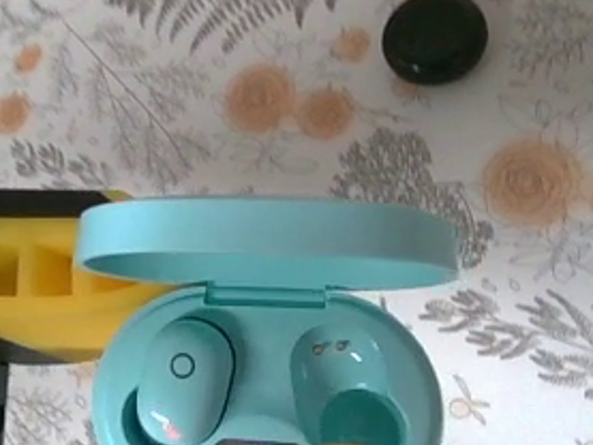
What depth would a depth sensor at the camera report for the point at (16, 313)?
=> 15.2 cm
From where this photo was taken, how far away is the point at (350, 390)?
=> 14.8 cm
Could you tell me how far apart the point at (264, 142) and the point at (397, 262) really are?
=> 33.3 cm
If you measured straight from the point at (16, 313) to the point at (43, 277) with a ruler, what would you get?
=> 0.8 cm
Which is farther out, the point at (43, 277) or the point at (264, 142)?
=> the point at (264, 142)
